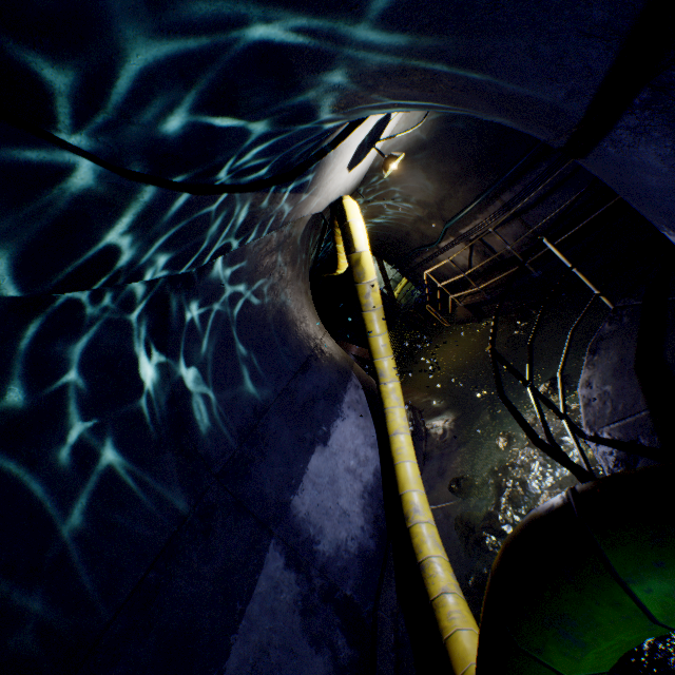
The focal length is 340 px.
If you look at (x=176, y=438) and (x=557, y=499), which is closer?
(x=557, y=499)

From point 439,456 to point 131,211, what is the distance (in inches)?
226

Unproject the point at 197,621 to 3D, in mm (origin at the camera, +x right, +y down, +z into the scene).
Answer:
(-1153, 2346, 2785)

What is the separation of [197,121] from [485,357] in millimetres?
7661

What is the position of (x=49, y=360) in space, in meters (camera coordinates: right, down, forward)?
(-1.86, 0.15, 2.17)

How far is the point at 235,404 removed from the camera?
14.3 ft

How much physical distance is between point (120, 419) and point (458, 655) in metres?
3.56

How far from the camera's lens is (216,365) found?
4.19m

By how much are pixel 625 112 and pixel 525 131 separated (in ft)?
2.49

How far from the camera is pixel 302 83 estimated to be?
1688 mm

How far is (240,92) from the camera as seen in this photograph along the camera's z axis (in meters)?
1.63

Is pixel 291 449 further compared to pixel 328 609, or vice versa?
pixel 291 449

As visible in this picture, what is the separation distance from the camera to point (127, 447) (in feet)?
9.58

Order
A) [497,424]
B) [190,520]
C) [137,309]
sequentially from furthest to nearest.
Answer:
[497,424] → [190,520] → [137,309]

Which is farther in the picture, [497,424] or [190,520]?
[497,424]

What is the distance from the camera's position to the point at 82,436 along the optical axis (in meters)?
2.52

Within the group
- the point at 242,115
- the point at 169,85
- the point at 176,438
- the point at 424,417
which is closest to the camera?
the point at 169,85

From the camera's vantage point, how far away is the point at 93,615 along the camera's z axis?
2.30 m

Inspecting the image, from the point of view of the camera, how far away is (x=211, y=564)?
125 inches

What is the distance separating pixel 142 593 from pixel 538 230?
8738mm

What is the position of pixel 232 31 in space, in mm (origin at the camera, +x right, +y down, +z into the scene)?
(-399, -1164, 1282)

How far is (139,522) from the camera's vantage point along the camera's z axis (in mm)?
2850

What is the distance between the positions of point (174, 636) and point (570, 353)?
20.6 ft
